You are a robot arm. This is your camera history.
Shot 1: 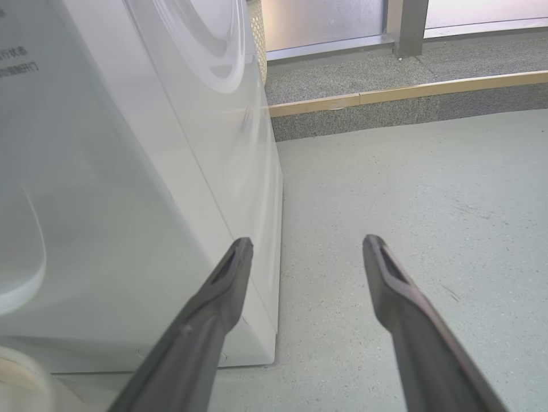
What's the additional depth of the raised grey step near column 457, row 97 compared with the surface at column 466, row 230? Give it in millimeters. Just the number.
236
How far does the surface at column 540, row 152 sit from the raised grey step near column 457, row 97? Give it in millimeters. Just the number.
265
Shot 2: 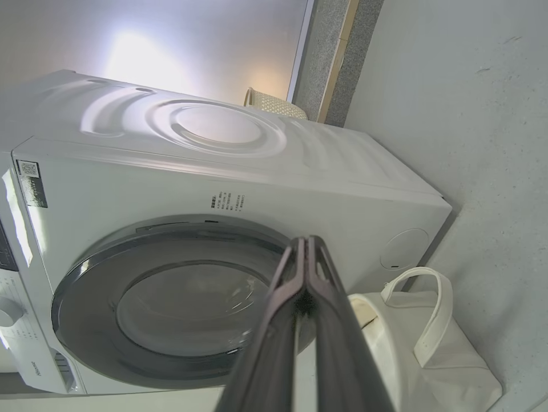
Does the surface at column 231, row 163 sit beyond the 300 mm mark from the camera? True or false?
true
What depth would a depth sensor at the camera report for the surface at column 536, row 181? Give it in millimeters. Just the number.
383
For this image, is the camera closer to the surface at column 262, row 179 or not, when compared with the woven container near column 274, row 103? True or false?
true
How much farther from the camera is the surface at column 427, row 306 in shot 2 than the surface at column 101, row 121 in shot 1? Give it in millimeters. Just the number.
352
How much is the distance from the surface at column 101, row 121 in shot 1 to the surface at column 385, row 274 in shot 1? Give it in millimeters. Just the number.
146
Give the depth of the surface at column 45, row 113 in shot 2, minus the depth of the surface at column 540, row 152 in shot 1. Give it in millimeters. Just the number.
-169
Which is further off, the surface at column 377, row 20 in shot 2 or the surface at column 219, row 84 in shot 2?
surface at column 219, row 84 in shot 2
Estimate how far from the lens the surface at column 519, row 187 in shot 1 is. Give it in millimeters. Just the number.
559
